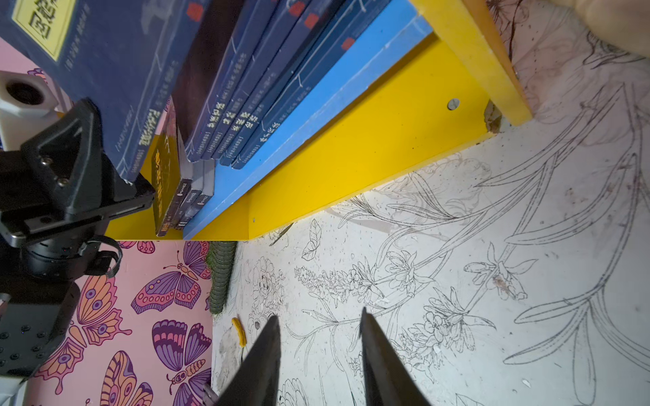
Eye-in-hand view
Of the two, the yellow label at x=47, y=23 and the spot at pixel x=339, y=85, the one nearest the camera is the spot at pixel x=339, y=85.
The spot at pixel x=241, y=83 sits 5.2 inches from the camera.
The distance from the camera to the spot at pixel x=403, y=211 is 9.5 inches.
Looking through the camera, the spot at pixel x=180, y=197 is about 12.0 inches away.
